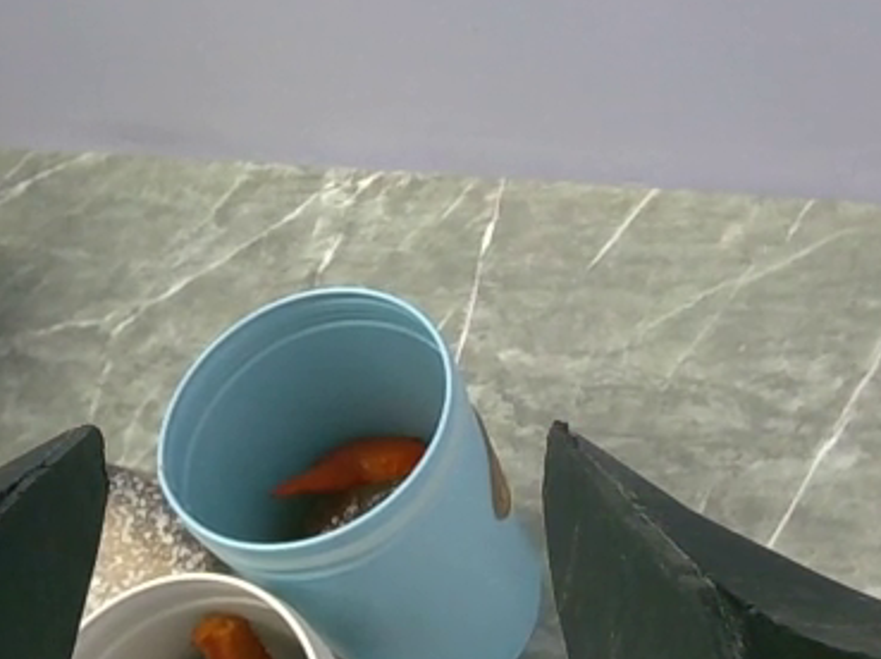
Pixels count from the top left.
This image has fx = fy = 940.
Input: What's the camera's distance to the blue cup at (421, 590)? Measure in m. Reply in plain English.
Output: The blue cup at (421, 590) appears at a camera distance of 0.321 m.
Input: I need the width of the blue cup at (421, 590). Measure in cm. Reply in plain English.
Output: In reality, the blue cup at (421, 590) is 8.8 cm wide.
